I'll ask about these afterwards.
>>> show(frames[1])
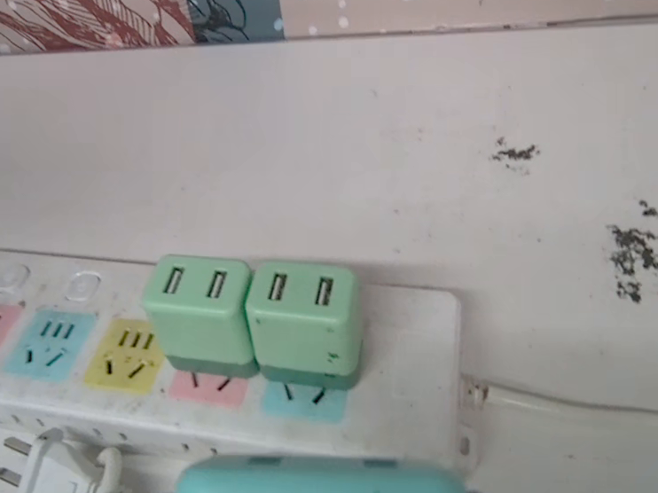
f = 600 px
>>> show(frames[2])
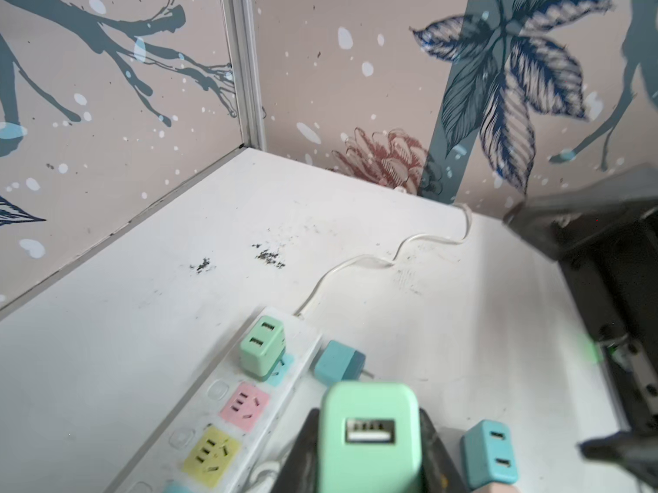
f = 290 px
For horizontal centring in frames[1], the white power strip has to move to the right.
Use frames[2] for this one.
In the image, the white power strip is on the left.
